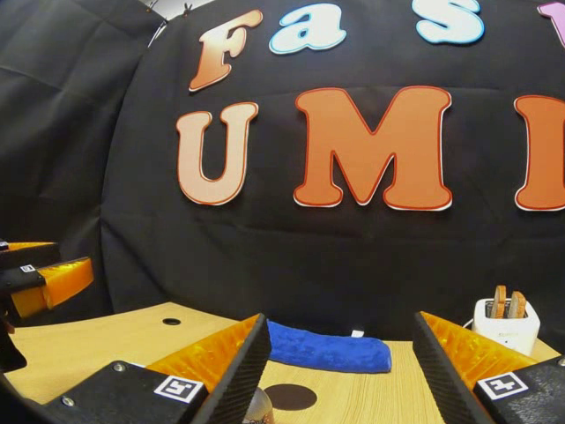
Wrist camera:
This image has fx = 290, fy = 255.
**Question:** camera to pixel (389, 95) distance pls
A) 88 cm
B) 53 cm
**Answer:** B) 53 cm

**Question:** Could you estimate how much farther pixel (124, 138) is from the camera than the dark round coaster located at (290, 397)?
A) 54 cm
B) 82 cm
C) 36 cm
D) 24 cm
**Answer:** A) 54 cm

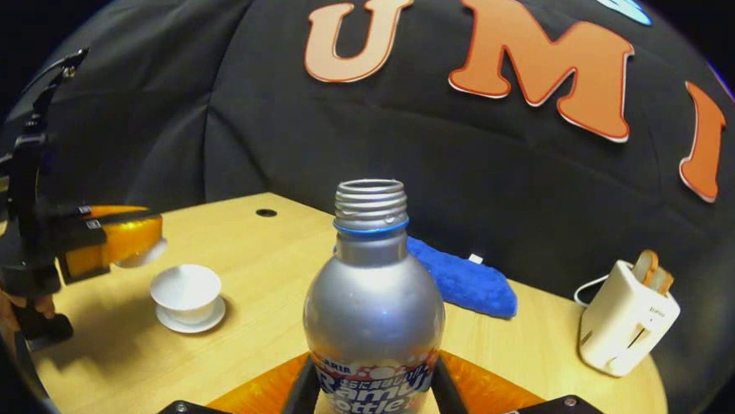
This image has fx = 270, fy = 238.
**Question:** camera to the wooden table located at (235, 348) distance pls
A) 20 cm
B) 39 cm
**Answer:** A) 20 cm

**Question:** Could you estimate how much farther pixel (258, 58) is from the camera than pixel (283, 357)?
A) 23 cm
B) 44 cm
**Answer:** B) 44 cm

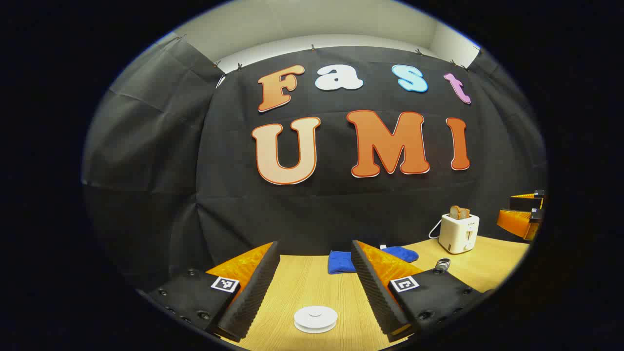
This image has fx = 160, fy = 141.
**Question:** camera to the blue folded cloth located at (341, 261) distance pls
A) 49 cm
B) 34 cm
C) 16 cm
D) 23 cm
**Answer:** A) 49 cm

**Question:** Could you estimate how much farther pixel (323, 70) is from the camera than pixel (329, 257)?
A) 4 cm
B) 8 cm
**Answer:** B) 8 cm

